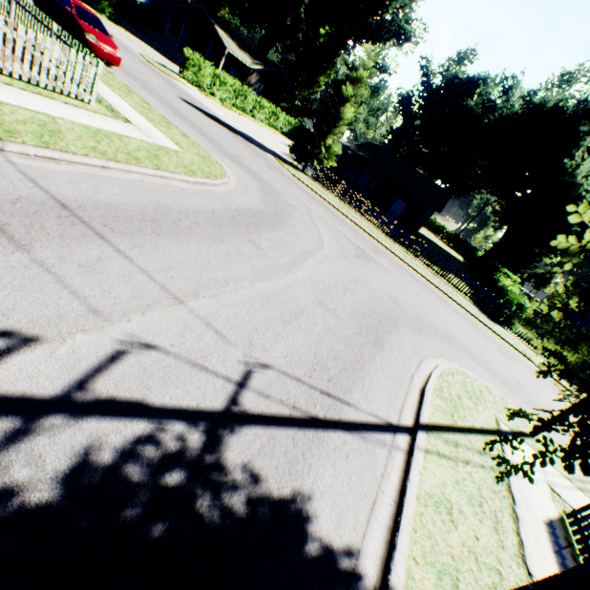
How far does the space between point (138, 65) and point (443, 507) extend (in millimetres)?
27877

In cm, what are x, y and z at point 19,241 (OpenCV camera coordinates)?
(-375, -74, 422)

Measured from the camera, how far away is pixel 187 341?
4.45 meters

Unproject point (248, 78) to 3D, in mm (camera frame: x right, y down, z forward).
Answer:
(-6066, -28492, 40511)

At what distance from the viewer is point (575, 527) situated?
20.5ft

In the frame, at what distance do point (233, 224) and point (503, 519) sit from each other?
8594mm

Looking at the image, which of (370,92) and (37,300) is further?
(370,92)

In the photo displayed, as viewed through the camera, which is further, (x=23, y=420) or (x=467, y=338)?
(x=467, y=338)

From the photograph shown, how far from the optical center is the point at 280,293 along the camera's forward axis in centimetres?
707

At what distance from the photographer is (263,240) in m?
9.02

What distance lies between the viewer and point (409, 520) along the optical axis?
3.99m

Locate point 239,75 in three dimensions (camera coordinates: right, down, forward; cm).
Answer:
(-740, -2918, 4097)

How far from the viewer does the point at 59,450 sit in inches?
106

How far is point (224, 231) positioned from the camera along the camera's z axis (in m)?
8.04

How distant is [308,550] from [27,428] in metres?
2.94

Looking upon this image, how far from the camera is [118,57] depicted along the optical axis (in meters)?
15.3

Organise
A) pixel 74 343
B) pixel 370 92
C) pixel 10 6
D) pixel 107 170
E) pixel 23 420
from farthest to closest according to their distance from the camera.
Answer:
pixel 370 92 → pixel 10 6 → pixel 107 170 → pixel 74 343 → pixel 23 420

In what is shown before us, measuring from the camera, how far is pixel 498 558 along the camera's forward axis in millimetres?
4317

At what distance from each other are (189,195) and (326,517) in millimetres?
8140

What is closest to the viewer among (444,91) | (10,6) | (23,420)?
(23,420)

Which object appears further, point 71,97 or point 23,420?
point 71,97

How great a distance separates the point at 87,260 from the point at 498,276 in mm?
30918

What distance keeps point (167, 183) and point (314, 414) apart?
7236 mm
